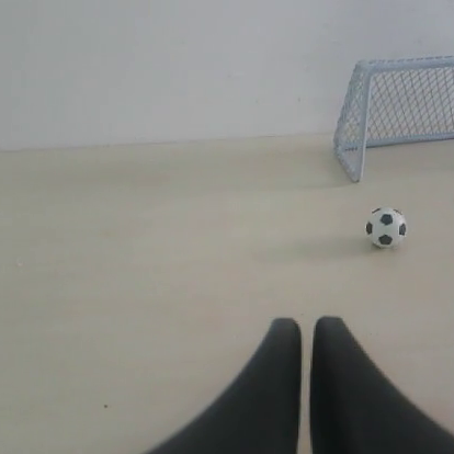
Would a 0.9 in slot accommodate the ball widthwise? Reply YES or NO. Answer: NO
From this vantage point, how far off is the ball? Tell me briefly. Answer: Roughly 18.8 in from the viewpoint.
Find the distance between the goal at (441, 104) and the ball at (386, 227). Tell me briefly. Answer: Straight line: 10.6 in.
